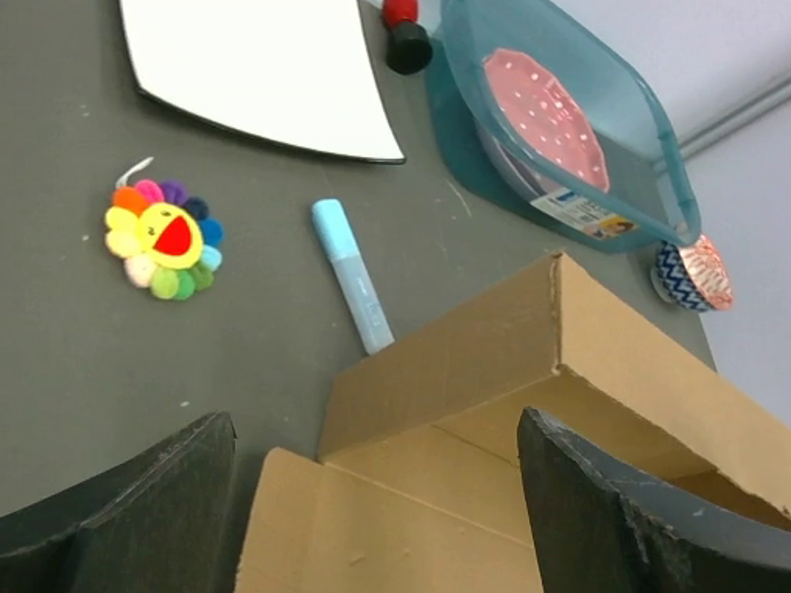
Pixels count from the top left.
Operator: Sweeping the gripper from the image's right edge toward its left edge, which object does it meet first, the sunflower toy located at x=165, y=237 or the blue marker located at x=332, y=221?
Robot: The blue marker.
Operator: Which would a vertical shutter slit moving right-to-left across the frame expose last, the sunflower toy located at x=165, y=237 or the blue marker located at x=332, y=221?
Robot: The sunflower toy.
